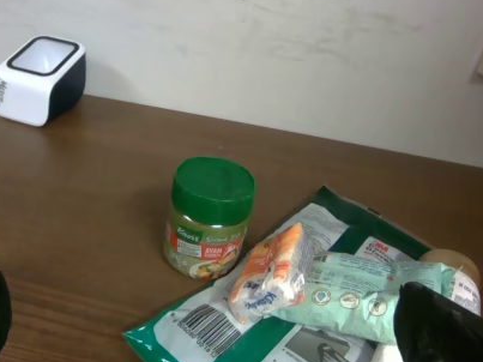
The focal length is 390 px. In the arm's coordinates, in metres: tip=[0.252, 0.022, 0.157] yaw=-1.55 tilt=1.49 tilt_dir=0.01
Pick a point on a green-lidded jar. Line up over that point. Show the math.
Green-lidded jar: at (213, 183)
Where the gripper would land: below the image
Error right in the image ≈ 0.025 m
Error up in the image ≈ 0.186 m
Image right, in the arm's axes = (cos(yaw), sin(yaw)) = (cos(-1.55), sin(-1.55)) = (0.021, -1.000)
Image up, in the arm's axes = (-sin(yaw), cos(yaw)) = (1.000, 0.021)
Move = error right × image right + error up × image up = 0.025 × (0.021, -1.000) + 0.186 × (1.000, 0.021) = (0.187, -0.021) m
Target = tip + move = (0.252, 0.022) + (0.187, -0.021) = (0.439, 0.001) m
Distance to move = √(0.187² + (-0.021)²) = 0.188 m
Lined up to begin with (within 0.02 m)? 0.188 ≥ 0.02, so no
